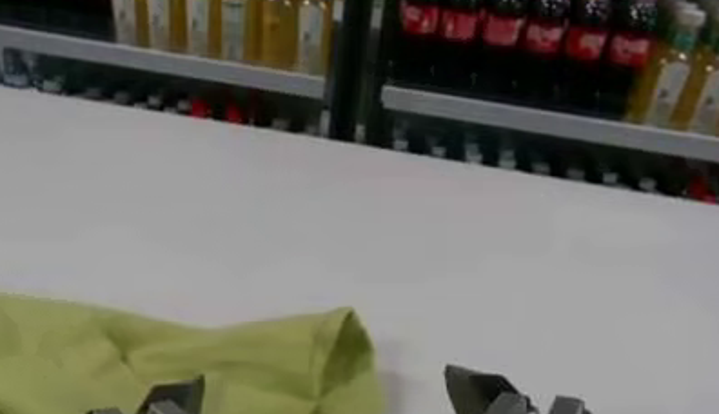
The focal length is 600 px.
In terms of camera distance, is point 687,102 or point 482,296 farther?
point 687,102

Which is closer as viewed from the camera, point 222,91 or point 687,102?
point 687,102

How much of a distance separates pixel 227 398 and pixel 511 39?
92.0 cm

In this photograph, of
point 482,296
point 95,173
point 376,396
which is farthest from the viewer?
point 95,173

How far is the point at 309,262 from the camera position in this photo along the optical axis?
0.434 metres

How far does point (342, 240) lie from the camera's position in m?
0.467

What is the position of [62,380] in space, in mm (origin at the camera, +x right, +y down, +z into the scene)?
(-150, 87, 287)

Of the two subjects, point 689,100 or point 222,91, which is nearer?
point 689,100

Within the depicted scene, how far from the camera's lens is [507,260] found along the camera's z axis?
0.474 m

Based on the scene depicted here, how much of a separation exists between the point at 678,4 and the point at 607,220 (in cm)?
67.6

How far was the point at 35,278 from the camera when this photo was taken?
36.9 centimetres

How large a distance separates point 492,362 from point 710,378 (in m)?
0.140

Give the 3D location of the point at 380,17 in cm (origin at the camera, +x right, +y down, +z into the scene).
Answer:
(3.0, -29.8, 98.4)

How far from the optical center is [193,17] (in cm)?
111.6

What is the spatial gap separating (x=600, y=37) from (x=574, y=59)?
0.049m

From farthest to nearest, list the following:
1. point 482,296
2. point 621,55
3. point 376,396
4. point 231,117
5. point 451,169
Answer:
point 231,117 → point 621,55 → point 451,169 → point 482,296 → point 376,396

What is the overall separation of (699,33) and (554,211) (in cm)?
69.1

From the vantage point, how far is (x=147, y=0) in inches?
43.93

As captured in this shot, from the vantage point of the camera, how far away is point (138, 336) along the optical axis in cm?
32.2

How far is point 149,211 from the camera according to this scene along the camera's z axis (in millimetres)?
465

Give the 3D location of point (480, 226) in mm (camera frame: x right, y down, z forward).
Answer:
(101, 17, 520)

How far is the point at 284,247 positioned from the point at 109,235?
128 mm

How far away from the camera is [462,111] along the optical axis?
1.094 meters
